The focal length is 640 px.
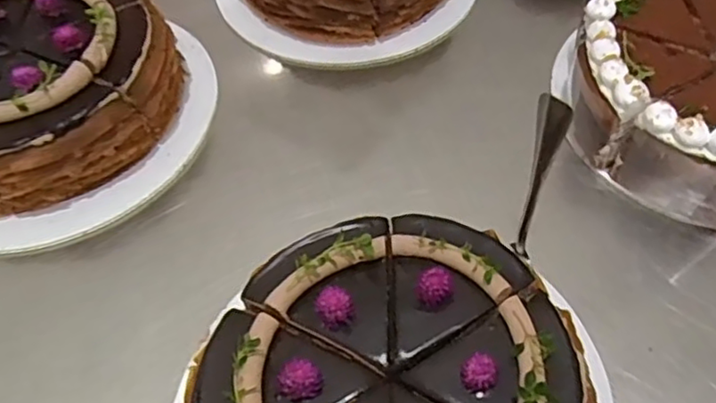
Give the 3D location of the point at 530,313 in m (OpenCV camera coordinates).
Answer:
(0.078, 0.051, 0.283)

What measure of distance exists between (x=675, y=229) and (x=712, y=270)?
1.28 inches

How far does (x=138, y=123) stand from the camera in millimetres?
410

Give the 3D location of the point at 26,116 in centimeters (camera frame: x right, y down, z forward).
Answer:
(-18.3, -4.8, 38.3)

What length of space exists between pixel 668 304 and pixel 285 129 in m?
0.26

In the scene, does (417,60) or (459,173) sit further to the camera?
(417,60)

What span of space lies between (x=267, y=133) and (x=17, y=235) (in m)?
0.16

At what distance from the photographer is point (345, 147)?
427 mm

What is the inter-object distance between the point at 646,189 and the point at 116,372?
0.31 metres

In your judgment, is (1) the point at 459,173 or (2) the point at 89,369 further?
(1) the point at 459,173

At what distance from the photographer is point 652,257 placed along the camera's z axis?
35.8 centimetres

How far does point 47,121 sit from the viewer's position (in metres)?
0.39

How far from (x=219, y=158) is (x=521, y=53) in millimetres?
229

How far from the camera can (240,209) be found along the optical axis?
403mm

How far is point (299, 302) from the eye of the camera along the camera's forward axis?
305 millimetres

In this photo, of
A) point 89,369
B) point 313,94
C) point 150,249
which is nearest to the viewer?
point 89,369

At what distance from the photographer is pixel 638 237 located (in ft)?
1.20

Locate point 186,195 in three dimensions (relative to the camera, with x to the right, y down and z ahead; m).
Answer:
(-0.104, -0.005, 0.414)

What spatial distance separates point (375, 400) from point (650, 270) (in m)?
0.18

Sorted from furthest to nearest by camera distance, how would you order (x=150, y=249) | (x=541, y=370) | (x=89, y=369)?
(x=150, y=249) > (x=89, y=369) > (x=541, y=370)

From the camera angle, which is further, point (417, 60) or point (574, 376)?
point (417, 60)

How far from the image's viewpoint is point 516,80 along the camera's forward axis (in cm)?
43.9

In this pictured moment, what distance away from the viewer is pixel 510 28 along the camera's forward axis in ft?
1.61
